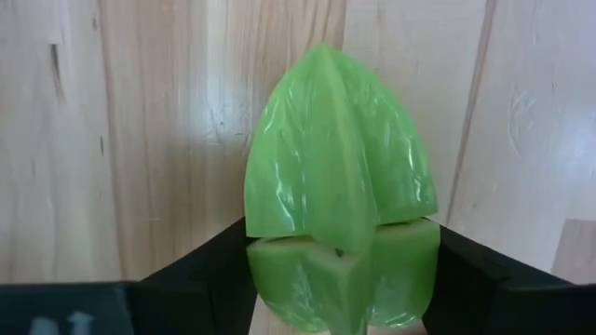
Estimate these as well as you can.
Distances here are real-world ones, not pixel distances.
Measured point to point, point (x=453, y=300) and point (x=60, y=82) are 0.135 m apart.
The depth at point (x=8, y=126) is 0.104 m.
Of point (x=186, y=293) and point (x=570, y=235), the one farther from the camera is point (x=570, y=235).
